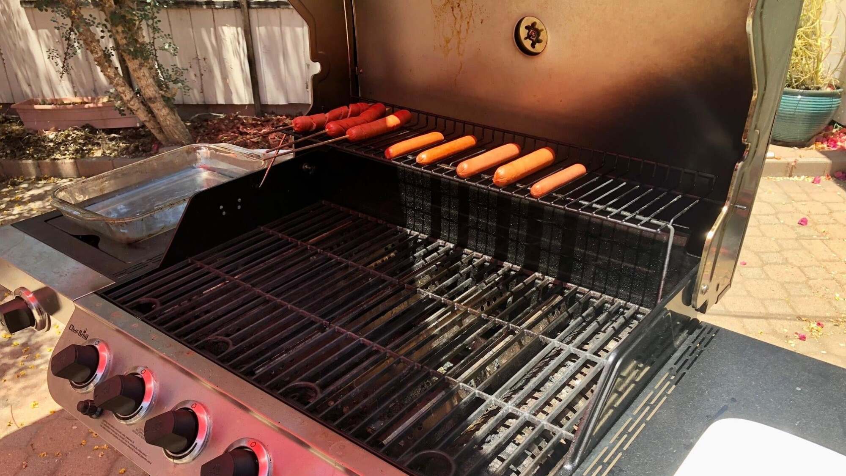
Q1. how far apart the hot dog at (326, 117) and the terracotta planter at (72, 114)
(Unit: centimeters)
A1. ~193.9 cm

